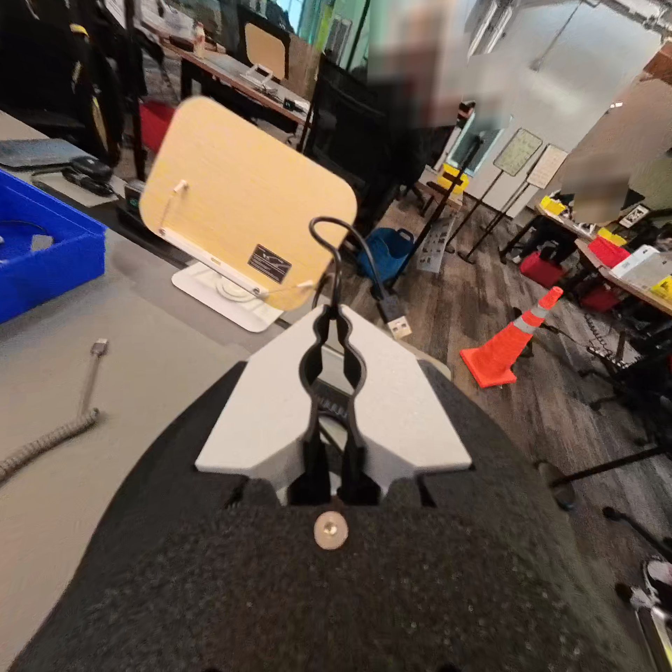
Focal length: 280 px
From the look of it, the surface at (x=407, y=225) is 3.32m from the camera.
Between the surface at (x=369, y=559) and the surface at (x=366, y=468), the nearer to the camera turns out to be the surface at (x=369, y=559).
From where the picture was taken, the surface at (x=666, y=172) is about 4.76m away.
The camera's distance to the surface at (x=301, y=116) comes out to 1.99m.
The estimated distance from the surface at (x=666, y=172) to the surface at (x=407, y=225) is 5.16m.
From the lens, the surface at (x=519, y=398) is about 1.94m away.
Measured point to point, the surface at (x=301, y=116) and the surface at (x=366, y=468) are 2.50m apart.
